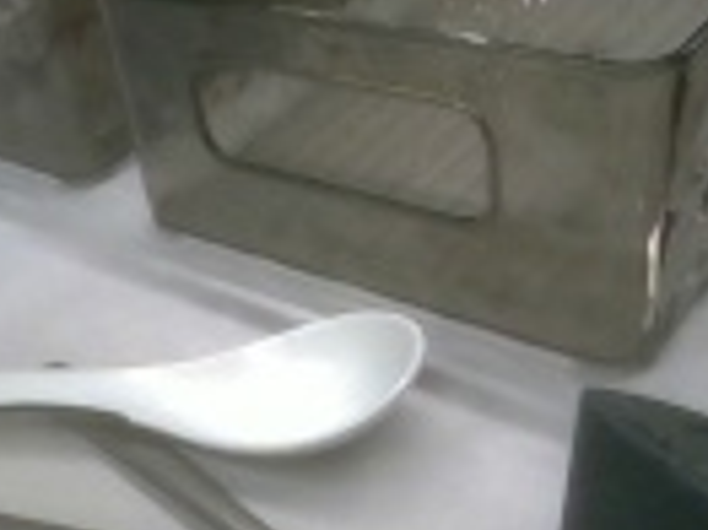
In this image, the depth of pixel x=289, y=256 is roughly 0.321 meters.
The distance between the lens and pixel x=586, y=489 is 0.103 meters.
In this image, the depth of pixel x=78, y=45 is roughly 0.349 meters.
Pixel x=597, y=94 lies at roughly 0.241 meters from the camera.
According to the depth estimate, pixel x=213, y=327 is 0.308 meters from the camera.
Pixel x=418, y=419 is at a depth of 0.274 meters.
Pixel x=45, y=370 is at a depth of 0.279 meters.
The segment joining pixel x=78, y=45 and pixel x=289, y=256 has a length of 0.095 meters.
